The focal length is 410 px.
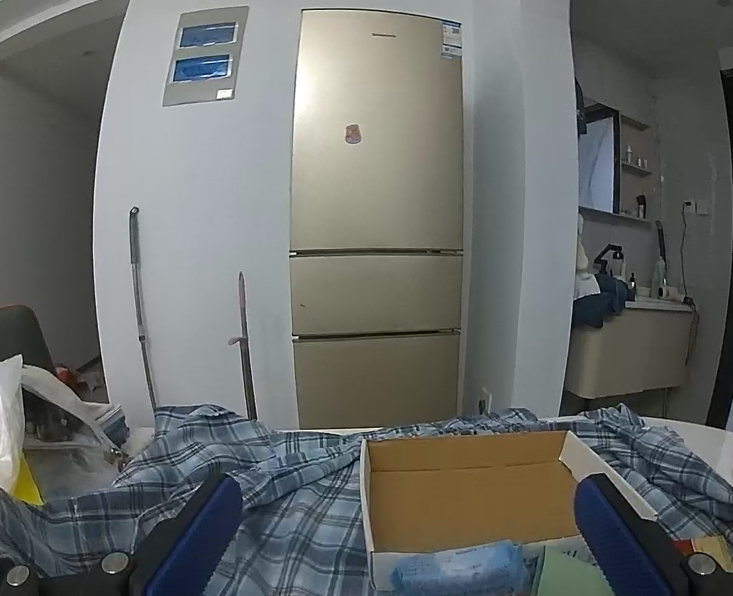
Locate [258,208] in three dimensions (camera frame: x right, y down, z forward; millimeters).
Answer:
(-441, -371, 1594)

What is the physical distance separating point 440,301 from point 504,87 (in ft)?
3.092

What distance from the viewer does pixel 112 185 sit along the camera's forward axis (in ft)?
4.872

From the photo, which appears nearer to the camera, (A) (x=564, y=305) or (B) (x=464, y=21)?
(A) (x=564, y=305)

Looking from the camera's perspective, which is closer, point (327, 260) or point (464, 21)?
point (327, 260)

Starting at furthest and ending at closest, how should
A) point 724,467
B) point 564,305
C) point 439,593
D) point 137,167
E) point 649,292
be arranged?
1. point 649,292
2. point 137,167
3. point 564,305
4. point 724,467
5. point 439,593

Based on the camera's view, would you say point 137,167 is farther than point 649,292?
No

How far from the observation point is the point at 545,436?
0.407 m

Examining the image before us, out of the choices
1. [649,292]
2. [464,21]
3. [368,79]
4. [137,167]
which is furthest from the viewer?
[649,292]

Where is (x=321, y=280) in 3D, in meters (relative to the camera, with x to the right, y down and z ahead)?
(-0.129, -0.052, 1.177)

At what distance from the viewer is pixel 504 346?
4.823 ft

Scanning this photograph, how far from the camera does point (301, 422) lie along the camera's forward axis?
1215mm

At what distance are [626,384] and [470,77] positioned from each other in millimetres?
1570

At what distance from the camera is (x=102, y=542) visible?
22.2 cm

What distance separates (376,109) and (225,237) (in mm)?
809

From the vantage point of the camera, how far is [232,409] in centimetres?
166.5

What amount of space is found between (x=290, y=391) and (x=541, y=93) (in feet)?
5.154

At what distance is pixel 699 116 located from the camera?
4.945 ft

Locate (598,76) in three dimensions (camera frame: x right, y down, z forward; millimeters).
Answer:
(1213, -1289, 1744)

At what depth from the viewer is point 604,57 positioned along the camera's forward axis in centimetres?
173.8

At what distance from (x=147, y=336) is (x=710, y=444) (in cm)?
186.6

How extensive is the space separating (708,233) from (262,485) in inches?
89.81

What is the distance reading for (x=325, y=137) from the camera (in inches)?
44.40
